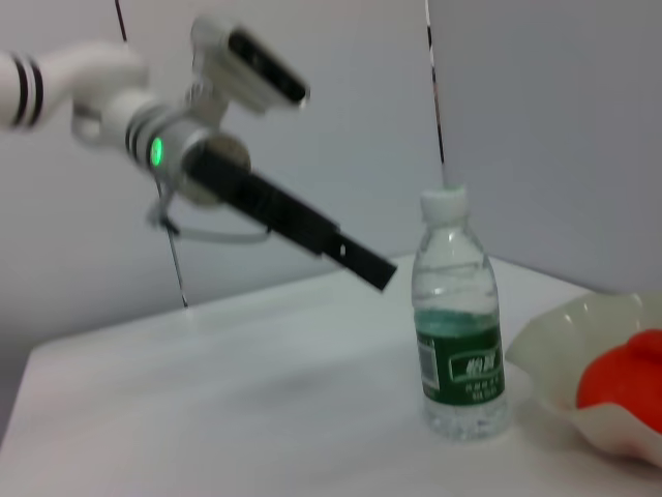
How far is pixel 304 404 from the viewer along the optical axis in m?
0.535

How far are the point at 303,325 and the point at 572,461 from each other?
1.210ft

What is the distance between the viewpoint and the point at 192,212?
2.769 ft

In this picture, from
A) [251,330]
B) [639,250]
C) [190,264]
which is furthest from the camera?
[190,264]

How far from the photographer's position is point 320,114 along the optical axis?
867mm

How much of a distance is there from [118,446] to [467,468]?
11.02 inches

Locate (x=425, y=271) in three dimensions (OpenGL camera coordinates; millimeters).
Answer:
(60, -15, -431)

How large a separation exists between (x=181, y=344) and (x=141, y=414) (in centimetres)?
16.4

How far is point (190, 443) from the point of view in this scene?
1.638ft

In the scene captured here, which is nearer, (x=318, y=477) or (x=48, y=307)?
(x=318, y=477)

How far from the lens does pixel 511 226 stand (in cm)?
81.4

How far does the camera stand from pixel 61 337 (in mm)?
813

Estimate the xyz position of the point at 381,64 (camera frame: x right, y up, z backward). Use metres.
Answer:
(0.061, 0.259, -0.881)

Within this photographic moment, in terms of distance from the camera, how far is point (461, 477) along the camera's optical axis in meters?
0.408

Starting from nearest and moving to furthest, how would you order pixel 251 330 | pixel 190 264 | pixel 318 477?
pixel 318 477
pixel 251 330
pixel 190 264

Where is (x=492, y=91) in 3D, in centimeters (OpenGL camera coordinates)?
(19.3, 19.7, -78.6)

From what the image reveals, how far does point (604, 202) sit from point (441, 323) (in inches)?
12.62

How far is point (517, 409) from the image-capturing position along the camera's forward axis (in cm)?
48.0

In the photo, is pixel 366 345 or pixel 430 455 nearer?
pixel 430 455

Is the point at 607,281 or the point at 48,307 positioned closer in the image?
the point at 607,281

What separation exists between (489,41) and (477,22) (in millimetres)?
35

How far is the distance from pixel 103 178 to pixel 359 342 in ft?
1.305

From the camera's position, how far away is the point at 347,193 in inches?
35.60
